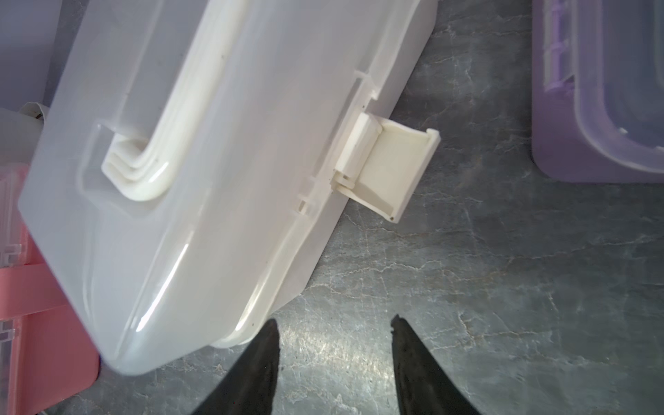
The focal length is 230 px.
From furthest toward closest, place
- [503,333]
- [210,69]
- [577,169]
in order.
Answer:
[503,333], [577,169], [210,69]

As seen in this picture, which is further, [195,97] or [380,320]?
[380,320]

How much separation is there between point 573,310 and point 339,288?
14.8 centimetres

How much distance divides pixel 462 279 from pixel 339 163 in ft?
0.389

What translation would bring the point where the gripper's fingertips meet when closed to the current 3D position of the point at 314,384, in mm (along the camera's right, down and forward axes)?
(-15, 89, 97)

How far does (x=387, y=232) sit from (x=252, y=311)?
0.356 ft

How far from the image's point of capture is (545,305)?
0.470ft

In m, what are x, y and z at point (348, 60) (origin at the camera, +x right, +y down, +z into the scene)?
(0.007, -0.056, 0.099)

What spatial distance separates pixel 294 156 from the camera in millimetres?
94

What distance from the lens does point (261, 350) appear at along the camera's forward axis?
7.5 cm

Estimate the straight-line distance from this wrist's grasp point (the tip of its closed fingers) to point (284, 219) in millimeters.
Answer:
52

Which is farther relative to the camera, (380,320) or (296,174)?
(380,320)

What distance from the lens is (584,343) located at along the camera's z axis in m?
0.135

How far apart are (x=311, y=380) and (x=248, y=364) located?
154 mm

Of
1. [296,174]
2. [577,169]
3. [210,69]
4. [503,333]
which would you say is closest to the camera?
[210,69]

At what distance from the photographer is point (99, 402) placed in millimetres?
291

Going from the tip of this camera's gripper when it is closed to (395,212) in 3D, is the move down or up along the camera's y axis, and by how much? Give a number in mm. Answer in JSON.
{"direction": "up", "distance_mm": 46}

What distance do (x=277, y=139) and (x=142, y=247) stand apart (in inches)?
2.23

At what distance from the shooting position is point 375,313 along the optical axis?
179 millimetres

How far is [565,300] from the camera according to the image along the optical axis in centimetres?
14.0

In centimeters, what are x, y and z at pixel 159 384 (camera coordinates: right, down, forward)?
(-19.1, 18.7, 25.7)

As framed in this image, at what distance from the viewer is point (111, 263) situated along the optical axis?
0.085 metres

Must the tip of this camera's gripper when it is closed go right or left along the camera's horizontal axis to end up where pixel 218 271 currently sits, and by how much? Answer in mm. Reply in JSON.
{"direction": "left", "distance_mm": 44}

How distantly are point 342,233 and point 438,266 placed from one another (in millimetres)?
75

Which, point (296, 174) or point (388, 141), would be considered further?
point (388, 141)

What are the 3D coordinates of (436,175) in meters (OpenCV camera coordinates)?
(0.077, -0.019, 0.172)

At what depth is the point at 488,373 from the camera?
151mm
